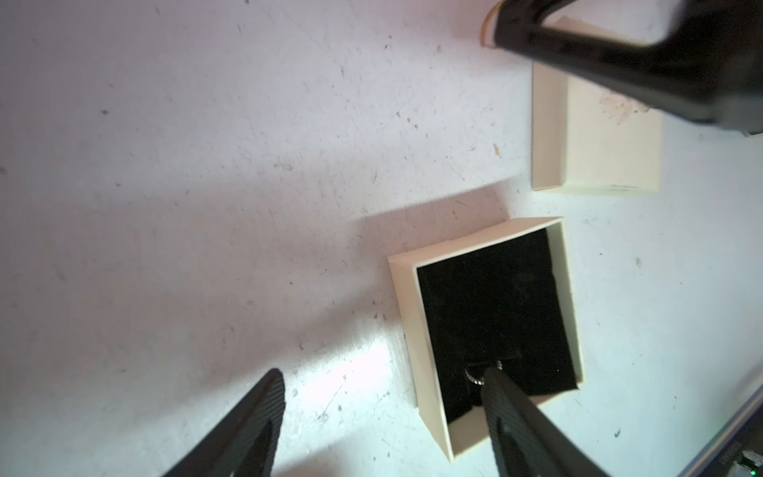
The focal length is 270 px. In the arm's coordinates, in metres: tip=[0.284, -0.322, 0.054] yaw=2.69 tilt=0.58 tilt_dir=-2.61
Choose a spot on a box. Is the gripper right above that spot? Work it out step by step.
Box: pixel (597, 133)
Where the gripper would land: (354, 343)
Gap right in the picture ≈ 0.135 m
Gap up in the picture ≈ 0.105 m
Picture right, in the arm's axes = (cos(yaw), sin(yaw)) = (cos(2.69), sin(2.69)) = (-0.900, 0.436)
Picture up, in the arm's axes = (-sin(yaw), cos(yaw)) = (-0.436, -0.900)
Move = gap right × picture right + gap up × picture up = 0.135 × (-0.900, 0.436) + 0.105 × (-0.436, -0.900) = (-0.167, -0.036) m
Target = tip + move = (0.284, -0.322) + (-0.167, -0.036) = (0.117, -0.358) m
Length of the move = √((-0.167)² + (-0.036)²) = 0.171 m
Lined up (within 0.02 m)? 0.171 ≥ 0.02, so no
